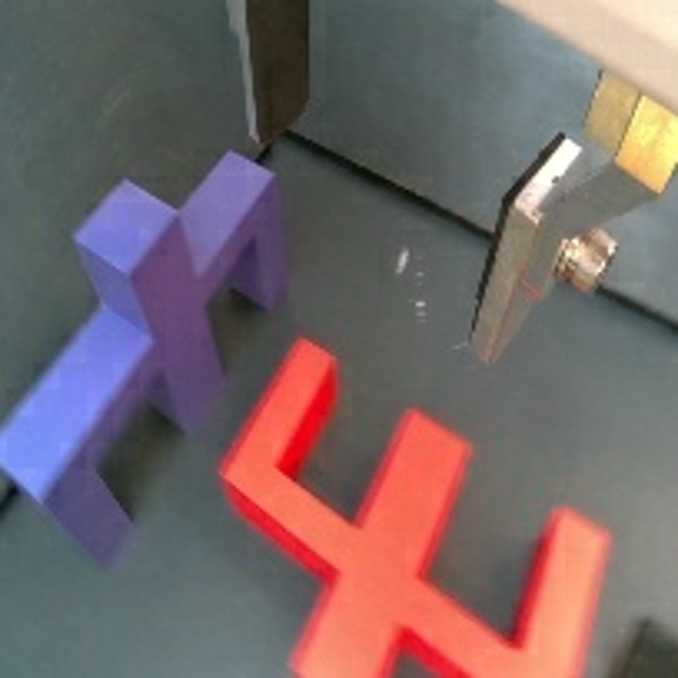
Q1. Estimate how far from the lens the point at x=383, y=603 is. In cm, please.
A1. 21.2 cm.

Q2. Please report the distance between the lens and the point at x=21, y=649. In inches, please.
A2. 9.3 in.

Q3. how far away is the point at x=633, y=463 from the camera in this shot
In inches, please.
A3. 10.5 in.

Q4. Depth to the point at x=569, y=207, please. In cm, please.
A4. 10.2 cm.

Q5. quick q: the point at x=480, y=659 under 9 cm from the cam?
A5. No.

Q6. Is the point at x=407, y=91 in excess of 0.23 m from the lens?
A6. Yes.

